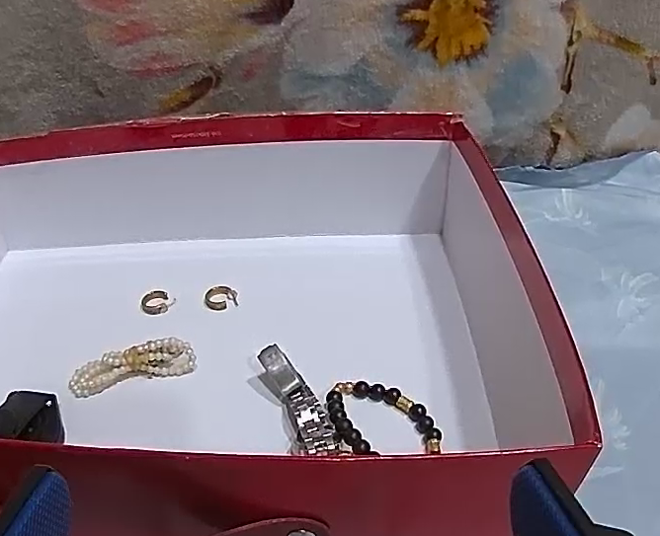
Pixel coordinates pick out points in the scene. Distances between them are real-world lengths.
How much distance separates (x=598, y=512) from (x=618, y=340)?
0.437 feet

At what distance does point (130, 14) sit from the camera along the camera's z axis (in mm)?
387

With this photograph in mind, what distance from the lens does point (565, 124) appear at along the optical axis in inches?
18.81

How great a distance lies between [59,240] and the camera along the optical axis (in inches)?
15.87

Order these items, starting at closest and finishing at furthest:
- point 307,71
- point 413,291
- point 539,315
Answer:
point 539,315
point 413,291
point 307,71

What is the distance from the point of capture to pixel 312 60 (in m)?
0.428

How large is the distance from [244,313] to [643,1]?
37.1 centimetres

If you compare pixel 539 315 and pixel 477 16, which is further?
pixel 477 16

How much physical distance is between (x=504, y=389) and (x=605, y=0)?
1.014 feet

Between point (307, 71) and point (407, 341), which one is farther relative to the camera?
point (307, 71)

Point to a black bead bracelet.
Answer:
(384,413)

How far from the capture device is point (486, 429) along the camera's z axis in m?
0.284

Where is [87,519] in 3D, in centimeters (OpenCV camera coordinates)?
(-8.5, 8.9, 19.2)

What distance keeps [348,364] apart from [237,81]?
0.766 feet

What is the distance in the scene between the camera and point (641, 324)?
358 mm

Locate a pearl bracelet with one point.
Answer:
(132, 368)

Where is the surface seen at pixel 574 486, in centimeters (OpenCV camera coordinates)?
(8.2, 7.1, 18.3)

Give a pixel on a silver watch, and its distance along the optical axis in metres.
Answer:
(295, 403), 0.289 metres

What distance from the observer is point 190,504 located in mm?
184

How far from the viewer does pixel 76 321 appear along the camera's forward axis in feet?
1.138
